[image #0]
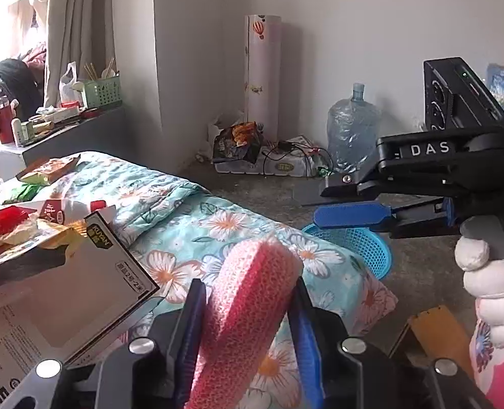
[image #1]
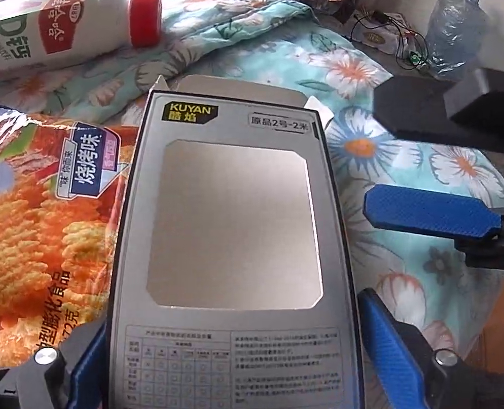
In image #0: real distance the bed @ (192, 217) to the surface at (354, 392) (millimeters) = 334
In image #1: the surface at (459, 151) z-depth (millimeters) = 183
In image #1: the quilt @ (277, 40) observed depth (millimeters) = 224
